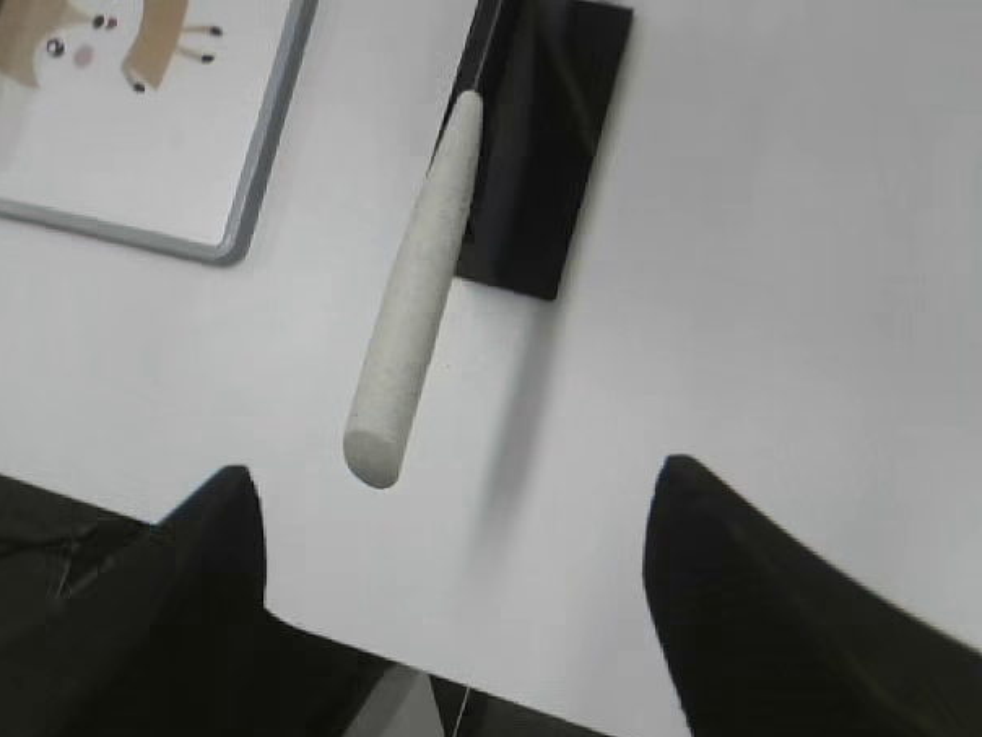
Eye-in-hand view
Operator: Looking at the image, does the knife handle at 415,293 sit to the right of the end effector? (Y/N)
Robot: N
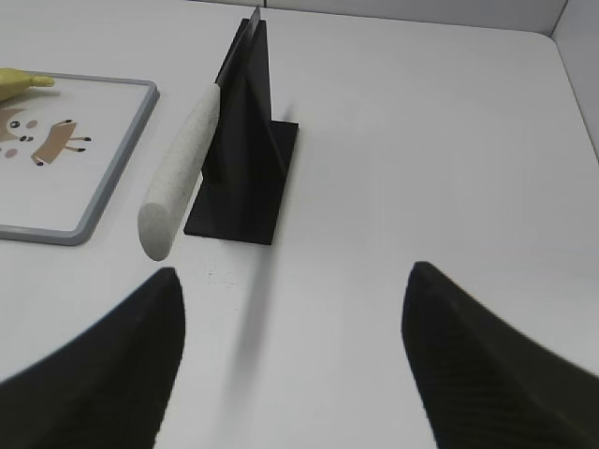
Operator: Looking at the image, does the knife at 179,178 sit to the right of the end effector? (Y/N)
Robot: N
